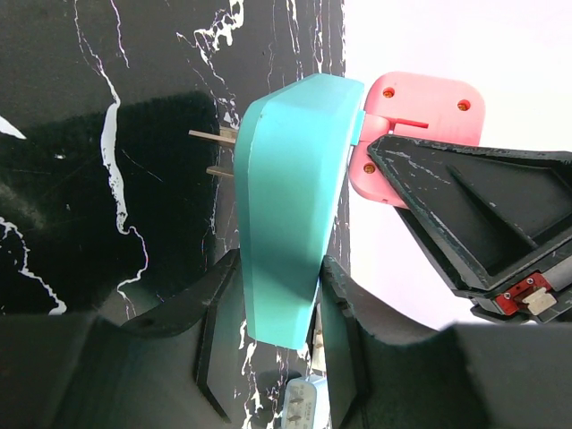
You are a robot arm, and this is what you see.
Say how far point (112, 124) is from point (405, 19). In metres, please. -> 0.425 m
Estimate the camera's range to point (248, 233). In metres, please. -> 0.120 m
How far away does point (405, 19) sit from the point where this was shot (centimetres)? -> 43.0 cm
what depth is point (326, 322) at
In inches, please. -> 4.5 in
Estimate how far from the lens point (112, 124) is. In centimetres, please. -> 12.7 cm
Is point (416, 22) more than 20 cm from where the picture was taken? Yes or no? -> yes
